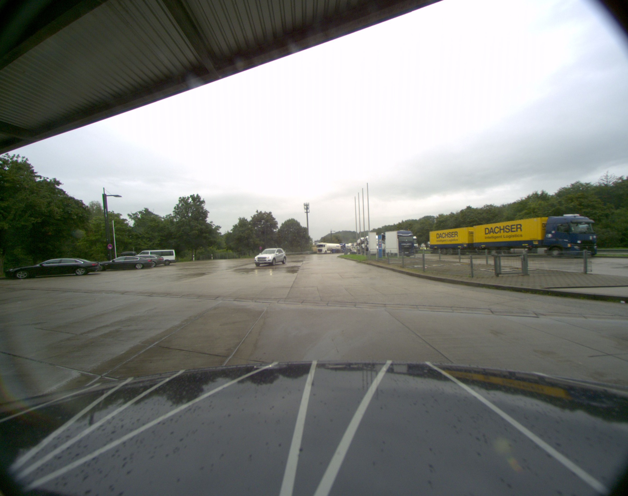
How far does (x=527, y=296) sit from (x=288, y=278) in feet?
32.5

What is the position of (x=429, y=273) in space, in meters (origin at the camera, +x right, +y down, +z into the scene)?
(5.82, 1.17, 11.19)

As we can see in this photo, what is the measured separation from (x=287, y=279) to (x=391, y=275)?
5.98m

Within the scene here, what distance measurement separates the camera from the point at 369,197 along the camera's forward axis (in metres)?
29.1

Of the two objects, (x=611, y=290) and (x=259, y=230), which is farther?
(x=259, y=230)

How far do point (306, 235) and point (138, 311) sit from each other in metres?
59.3

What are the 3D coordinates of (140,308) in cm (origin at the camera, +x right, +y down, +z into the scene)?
(-542, 180, 683)

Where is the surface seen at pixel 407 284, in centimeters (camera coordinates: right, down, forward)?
(391, 146, 937)

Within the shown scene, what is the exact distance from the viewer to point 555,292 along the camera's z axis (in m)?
6.36

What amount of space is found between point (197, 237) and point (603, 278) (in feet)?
159

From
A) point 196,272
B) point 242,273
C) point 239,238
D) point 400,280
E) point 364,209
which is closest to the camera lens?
point 400,280

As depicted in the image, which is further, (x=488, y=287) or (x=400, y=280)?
(x=400, y=280)

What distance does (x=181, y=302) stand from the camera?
7440mm

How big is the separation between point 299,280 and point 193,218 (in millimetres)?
38502

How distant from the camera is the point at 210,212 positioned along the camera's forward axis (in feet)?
151

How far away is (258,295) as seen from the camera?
8.12 meters

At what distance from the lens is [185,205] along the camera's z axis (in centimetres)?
4135

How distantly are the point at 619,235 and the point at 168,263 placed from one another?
201 ft

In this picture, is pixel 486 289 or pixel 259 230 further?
pixel 259 230

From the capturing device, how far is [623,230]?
30802 millimetres

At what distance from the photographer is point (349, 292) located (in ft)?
26.8

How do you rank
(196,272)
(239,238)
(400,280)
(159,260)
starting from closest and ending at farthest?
(400,280), (196,272), (159,260), (239,238)

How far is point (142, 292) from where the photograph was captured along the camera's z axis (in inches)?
366
